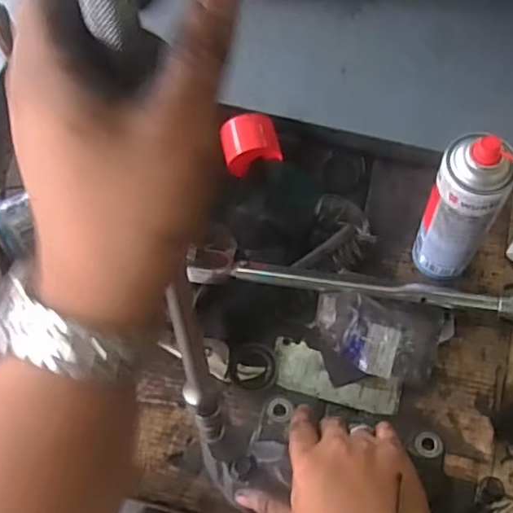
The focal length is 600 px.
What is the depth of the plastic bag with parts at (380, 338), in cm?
61.8
